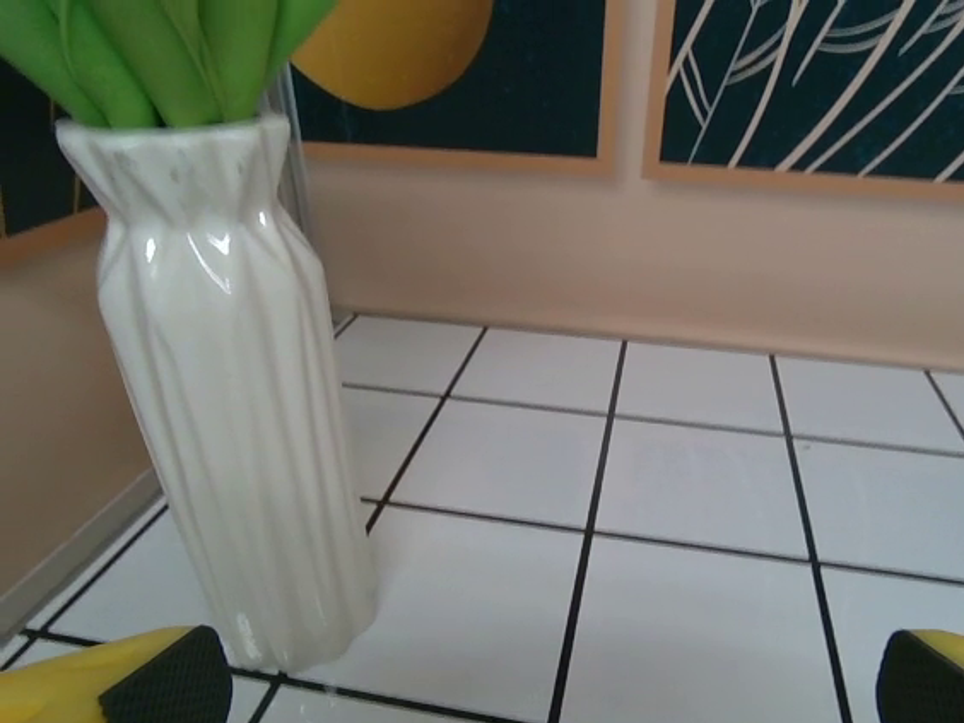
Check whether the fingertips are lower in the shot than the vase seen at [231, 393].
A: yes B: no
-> A: yes
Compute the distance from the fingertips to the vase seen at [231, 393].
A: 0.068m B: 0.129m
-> B: 0.129m
